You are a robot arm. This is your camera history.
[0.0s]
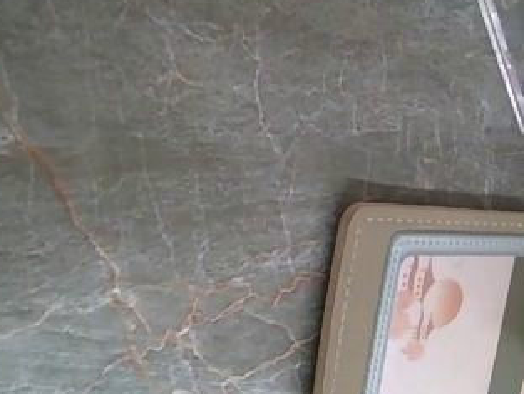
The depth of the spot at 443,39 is fifteen centimetres.
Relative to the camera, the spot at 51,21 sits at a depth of twelve centimetres.
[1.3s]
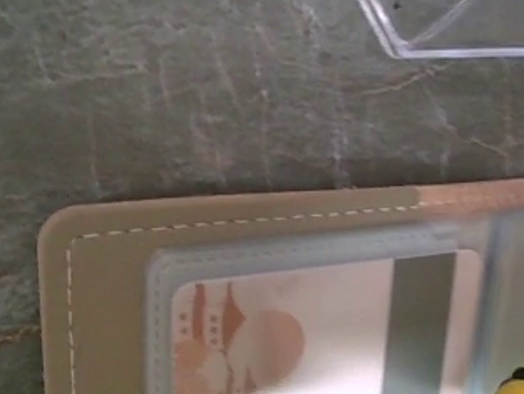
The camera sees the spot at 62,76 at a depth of nine centimetres.
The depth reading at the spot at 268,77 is ten centimetres.
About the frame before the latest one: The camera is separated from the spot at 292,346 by fifteen centimetres.
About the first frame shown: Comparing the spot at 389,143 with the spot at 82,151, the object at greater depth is the spot at 389,143.
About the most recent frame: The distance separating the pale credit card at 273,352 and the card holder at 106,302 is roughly three centimetres.
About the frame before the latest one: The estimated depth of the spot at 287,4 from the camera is thirteen centimetres.
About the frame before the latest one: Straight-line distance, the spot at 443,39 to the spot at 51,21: nine centimetres.
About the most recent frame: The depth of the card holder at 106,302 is nine centimetres.
